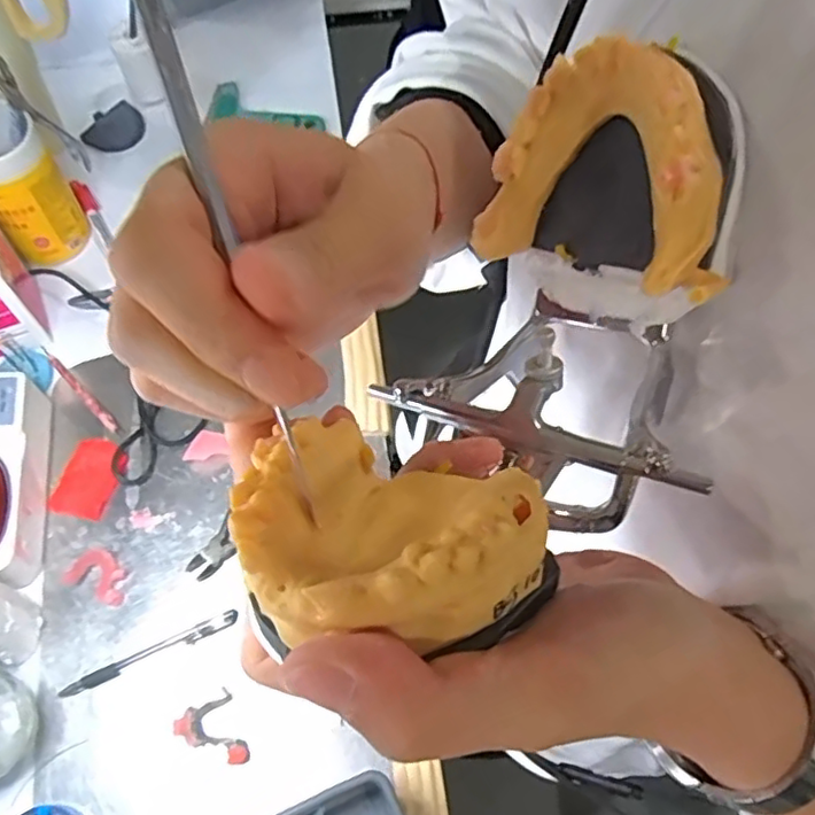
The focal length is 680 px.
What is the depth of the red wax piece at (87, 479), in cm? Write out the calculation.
Endpoints: (110, 440), (71, 517)
Physical size ≈ 8.2 cm
Apparent size = √((110 - 71)² + (517 - 440)²) = 86 px
Distance from the camera = focal length · physical size / apparent size = 680 · 8.2 / 86 = 64.8 cm
